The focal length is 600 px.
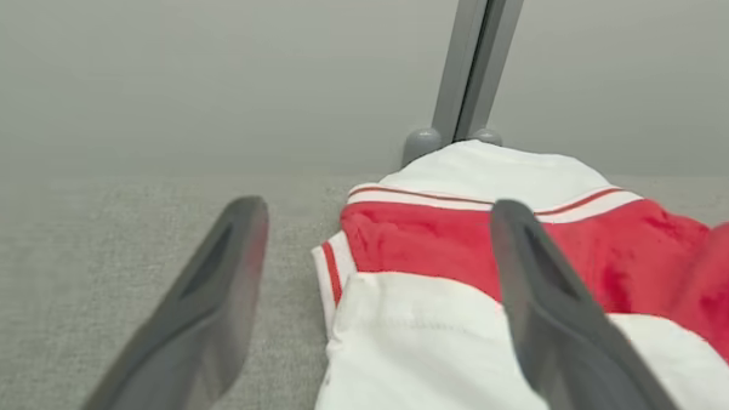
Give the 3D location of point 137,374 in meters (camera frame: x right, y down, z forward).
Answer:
(-0.026, 0.020, 0.071)

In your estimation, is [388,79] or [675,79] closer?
[388,79]

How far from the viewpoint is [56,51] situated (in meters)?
0.507

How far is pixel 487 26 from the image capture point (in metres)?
0.577

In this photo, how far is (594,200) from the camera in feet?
0.986

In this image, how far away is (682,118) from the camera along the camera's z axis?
66.1 cm

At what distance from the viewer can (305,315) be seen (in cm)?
22.9

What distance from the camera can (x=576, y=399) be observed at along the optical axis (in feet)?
0.229

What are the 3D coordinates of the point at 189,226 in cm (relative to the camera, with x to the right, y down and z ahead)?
(-7.9, 1.0, 27.3)

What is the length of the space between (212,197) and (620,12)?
0.465 m

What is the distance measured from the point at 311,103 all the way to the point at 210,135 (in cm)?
10.1

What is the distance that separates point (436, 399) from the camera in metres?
0.188

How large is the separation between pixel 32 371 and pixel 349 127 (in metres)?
0.435

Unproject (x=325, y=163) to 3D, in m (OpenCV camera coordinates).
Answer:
(-0.040, -0.043, 0.619)

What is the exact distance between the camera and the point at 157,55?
524mm

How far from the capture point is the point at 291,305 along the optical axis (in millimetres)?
233

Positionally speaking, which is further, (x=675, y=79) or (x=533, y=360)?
(x=675, y=79)

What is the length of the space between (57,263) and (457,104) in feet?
1.462

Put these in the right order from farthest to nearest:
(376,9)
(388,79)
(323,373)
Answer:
(388,79)
(376,9)
(323,373)

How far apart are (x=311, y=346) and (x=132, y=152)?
0.422 meters

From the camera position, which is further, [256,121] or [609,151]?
[609,151]

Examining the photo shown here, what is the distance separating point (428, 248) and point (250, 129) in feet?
1.220

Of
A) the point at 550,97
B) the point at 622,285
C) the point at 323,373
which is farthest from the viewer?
the point at 550,97
